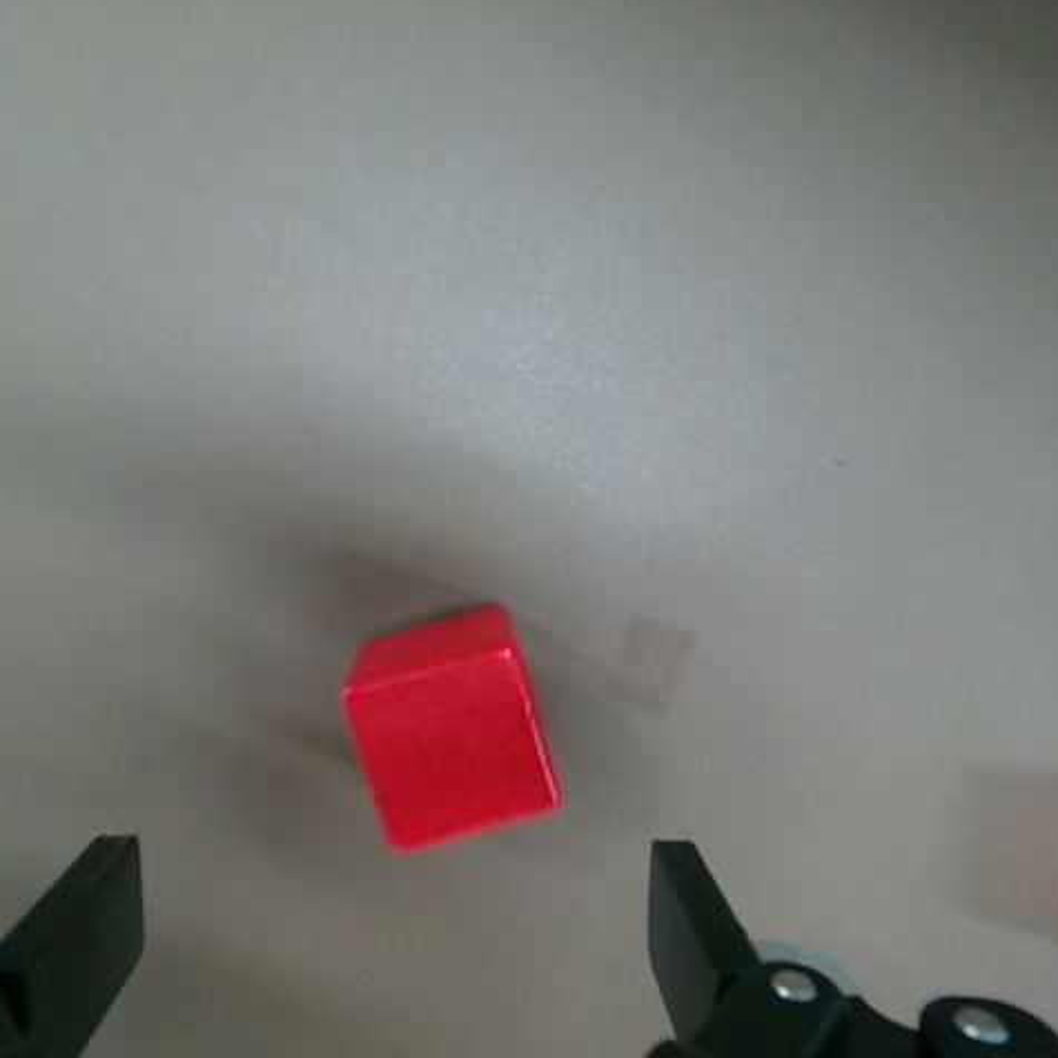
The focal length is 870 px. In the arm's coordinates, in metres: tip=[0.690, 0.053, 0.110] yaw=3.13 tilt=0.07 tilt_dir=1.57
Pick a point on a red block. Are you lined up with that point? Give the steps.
Red block: at (437, 700)
Going straight down, the gripper lands at: (413, 730)
Gap right in the image: about 0.006 m
Gap up in the image: about 0.008 m
Image right, in the arm's axes = (cos(yaw), sin(yaw)) = (cos(3.13), sin(3.13)) = (-1.000, 0.012)
Image up, in the arm's axes = (-sin(yaw), cos(yaw)) = (-0.012, -1.000)
Move = gap right * image right + gap up * image up = 0.006 * (-1.000, 0.012) + 0.008 * (-0.012, -1.000) = (-0.006, -0.008) m
Goal = tip + move = (0.690, 0.053) + (-0.006, -0.008) = (0.684, 0.045) m
Length of the move = sqrt((-0.006)^2 + (-0.008)^2) = 0.010 m
Lined up (within 0.02 m)? 0.010 < 0.02, so yes
